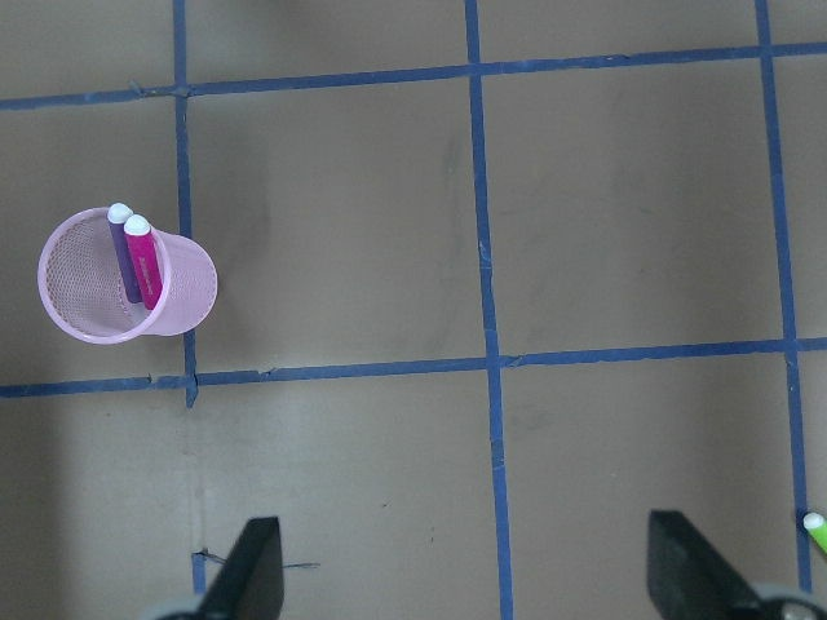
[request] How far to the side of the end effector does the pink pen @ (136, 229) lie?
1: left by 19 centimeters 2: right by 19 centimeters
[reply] 1
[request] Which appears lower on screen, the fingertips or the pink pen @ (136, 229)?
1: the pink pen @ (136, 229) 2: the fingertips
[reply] 2
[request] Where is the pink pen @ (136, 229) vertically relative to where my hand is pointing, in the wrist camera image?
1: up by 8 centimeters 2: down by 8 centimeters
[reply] 1
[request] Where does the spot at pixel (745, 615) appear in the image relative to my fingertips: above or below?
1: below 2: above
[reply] 1
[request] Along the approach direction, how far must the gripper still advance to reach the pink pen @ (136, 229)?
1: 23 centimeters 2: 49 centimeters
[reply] 1
